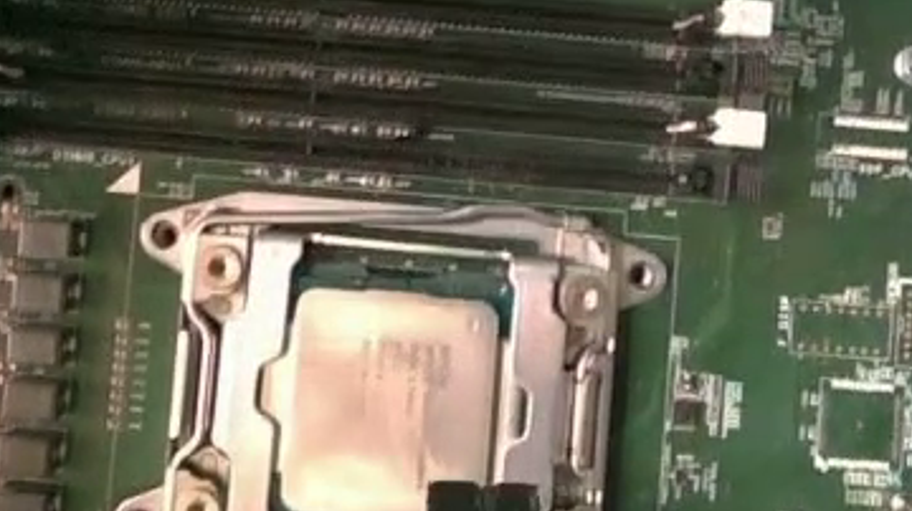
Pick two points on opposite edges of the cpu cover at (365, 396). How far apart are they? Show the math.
Real size ~ 8.3 cm
Endpoints: (174, 384), (609, 413)
Size in the image = sqrt((609 - 174)**2 + (413 - 384)**2) = 436 px
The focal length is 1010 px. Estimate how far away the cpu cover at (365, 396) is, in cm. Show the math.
Depth = focal length * real size / size in the image = 1010 * 8.3 / 436 = 19.2 cm
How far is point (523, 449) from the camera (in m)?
0.19
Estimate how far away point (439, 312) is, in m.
0.19
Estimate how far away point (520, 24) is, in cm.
19.9
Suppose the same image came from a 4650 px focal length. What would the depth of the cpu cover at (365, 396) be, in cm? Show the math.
Depth = focal length * real size / size in the image = 4650 * 8.3 / 436 = 88.5 cm
